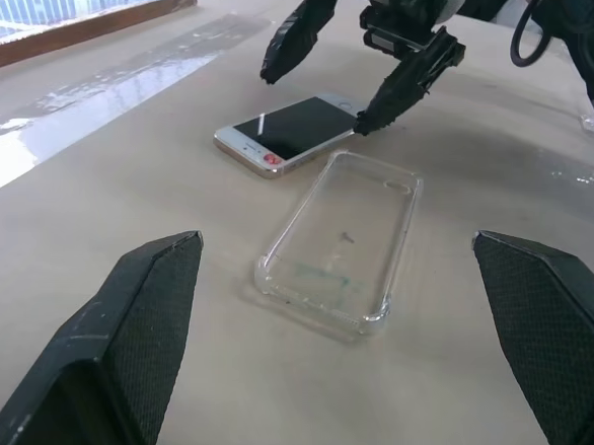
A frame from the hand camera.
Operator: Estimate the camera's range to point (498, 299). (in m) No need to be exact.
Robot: 0.09m.
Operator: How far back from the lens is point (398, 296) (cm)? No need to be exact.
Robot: The depth is 17cm.
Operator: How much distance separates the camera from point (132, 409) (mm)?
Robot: Point (132, 409) sits about 62mm away.
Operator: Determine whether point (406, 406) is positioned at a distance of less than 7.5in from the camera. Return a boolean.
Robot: True
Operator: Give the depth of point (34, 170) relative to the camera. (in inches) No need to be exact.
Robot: 8in from the camera.
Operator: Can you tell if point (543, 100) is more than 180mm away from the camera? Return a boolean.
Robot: True
